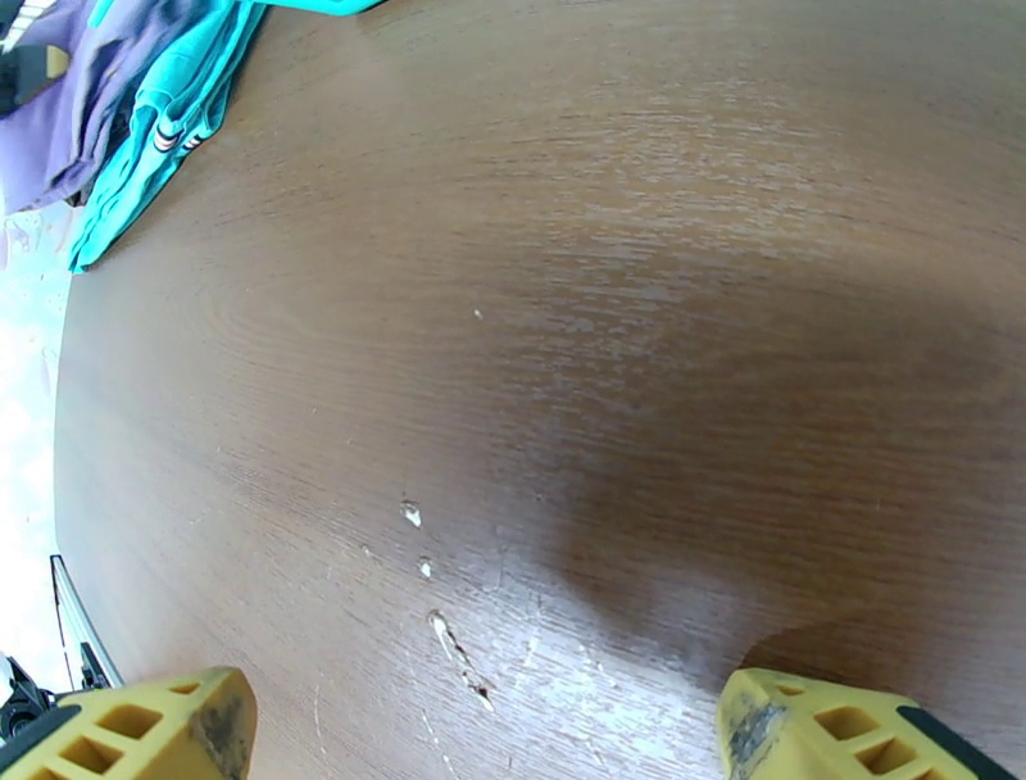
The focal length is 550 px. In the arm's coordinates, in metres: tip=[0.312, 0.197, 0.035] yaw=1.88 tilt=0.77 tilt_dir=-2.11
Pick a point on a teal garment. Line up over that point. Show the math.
Teal garment: at (184, 93)
Spot straight below the gripper: (576, 656)
Offset right in the image ≈ -0.193 m
Offset up in the image ≈ 0.234 m
Image right, in the arm's axes = (cos(yaw), sin(yaw)) = (cos(1.88), sin(1.88)) = (-0.304, 0.953)
Image up, in the arm's axes = (-sin(yaw), cos(yaw)) = (-0.953, -0.304)
Move = offset right × image right + offset up × image up = -0.193 × (-0.304, 0.953) + 0.234 × (-0.953, -0.304) = (-0.164, -0.255) m
Target = tip + move = (0.312, 0.197) + (-0.164, -0.255) = (0.148, -0.058) m
Distance to move = √((-0.164)² + (-0.255)²) = 0.303 m
Lined up to begin with (within 0.02 m)? 0.303 ≥ 0.02, so no
